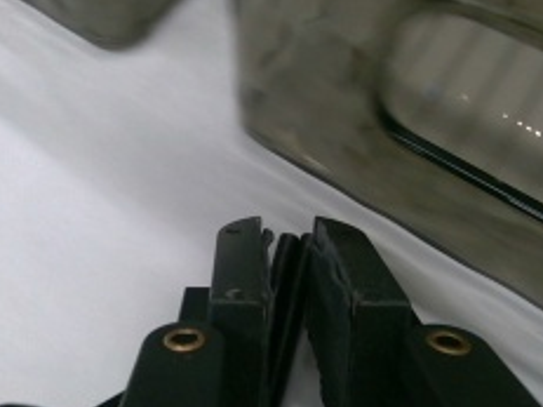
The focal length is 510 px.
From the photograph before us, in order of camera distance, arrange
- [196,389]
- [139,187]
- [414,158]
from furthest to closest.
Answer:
1. [139,187]
2. [414,158]
3. [196,389]

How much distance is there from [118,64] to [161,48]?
0.012 metres

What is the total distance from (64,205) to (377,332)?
0.270ft

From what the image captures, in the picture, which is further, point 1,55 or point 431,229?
point 1,55

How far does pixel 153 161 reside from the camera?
123 mm

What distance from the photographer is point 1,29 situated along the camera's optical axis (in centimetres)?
13.8

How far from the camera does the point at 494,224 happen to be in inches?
3.84

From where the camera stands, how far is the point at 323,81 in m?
0.094

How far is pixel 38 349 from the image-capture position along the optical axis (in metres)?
0.103

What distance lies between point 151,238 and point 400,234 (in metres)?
0.056

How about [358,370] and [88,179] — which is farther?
[88,179]

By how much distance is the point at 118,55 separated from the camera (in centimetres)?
13.5

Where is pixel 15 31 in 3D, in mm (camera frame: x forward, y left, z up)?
(138, 71, 48)

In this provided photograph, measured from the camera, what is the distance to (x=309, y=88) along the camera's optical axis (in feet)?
0.320

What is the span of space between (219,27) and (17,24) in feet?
0.186

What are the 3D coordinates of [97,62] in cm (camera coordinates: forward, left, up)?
(13.4, 4.6, 3.8)

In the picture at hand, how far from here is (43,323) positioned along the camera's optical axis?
0.106 meters

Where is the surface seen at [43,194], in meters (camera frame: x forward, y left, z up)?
(0.118, 0.054, 0.002)

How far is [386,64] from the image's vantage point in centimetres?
8.3

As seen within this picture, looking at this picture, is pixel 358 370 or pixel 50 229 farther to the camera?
pixel 50 229

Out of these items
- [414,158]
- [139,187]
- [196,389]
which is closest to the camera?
[196,389]

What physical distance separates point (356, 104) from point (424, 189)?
0.022 m
